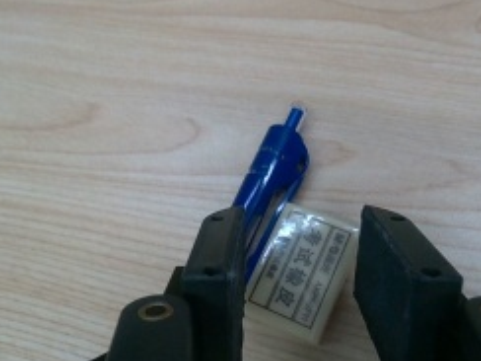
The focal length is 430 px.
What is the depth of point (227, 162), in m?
0.139
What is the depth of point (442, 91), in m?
0.135
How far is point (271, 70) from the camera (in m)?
0.148
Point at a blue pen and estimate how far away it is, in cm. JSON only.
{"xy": [273, 180], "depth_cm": 12.4}
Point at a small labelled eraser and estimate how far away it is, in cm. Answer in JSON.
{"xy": [308, 259], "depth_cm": 11.0}
